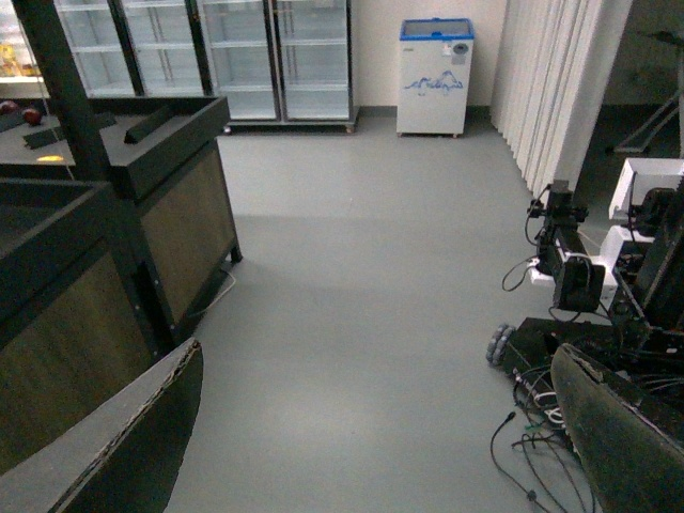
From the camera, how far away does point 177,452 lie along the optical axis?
3.44 inches

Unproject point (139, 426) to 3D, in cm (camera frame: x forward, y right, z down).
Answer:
(7.4, -3.5, 2.9)

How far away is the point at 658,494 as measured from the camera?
71 mm

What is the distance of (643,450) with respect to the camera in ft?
0.242

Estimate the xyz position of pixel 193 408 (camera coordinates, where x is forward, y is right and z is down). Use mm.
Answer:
(93, -33, 32)

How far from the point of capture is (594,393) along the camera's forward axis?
85 mm

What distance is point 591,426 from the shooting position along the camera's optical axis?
3.40 inches

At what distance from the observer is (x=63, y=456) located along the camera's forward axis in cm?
6.4

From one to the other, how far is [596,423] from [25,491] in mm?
99

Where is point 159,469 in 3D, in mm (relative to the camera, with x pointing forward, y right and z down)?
(81, -35, 40)

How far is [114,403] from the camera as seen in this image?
0.076 meters

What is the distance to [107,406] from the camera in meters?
0.076

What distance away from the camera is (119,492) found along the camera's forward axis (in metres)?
0.070
